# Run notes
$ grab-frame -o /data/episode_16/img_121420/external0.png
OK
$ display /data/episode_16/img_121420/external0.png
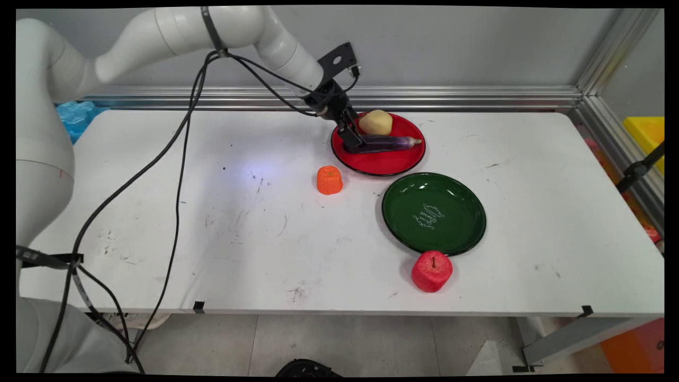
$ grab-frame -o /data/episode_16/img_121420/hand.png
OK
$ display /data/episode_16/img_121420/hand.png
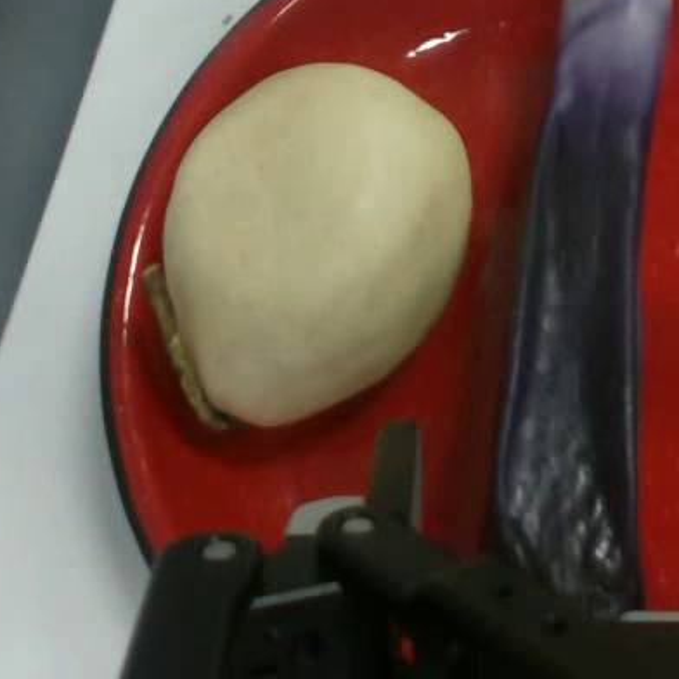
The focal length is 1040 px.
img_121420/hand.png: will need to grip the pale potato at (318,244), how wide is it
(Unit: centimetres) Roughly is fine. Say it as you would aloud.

seven centimetres

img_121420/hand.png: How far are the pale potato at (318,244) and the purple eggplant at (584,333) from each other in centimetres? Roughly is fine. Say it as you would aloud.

seven centimetres

